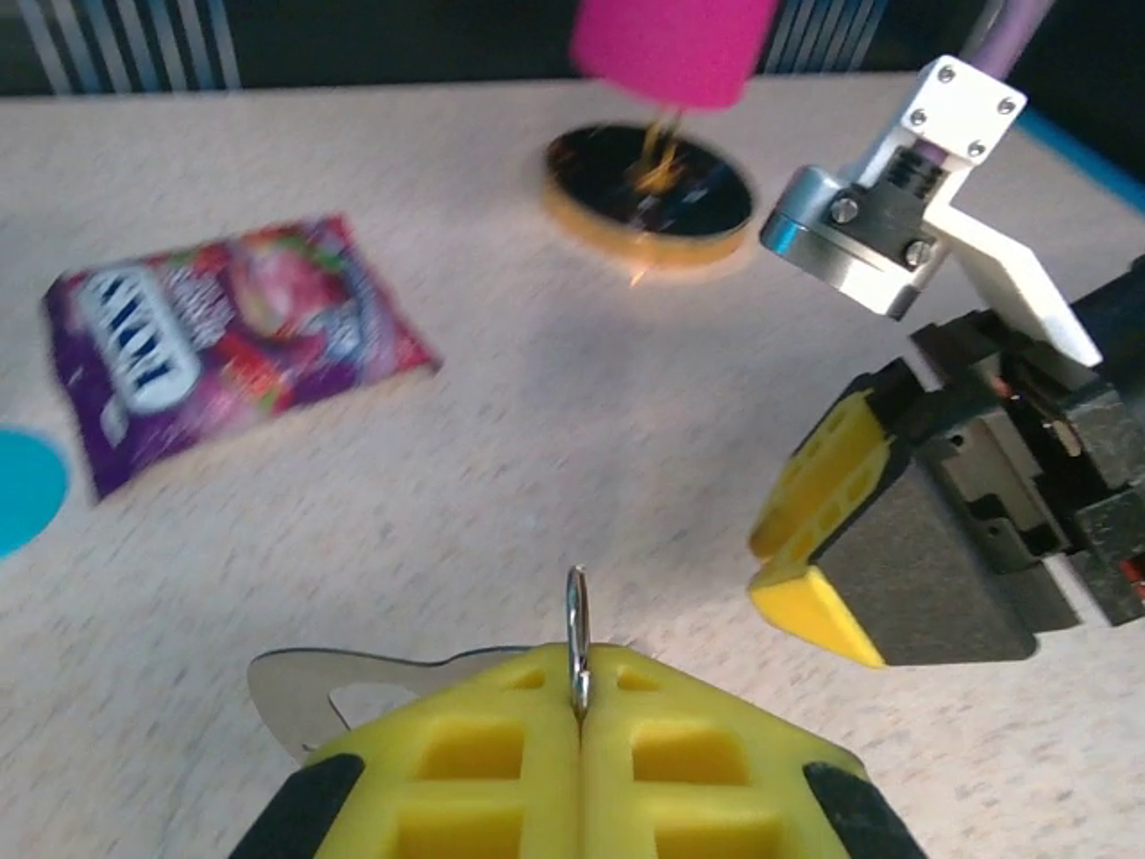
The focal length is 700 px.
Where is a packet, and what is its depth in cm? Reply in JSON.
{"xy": [181, 348], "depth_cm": 32.0}
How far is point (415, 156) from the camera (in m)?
0.505
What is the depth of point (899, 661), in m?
0.178
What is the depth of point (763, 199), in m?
0.540
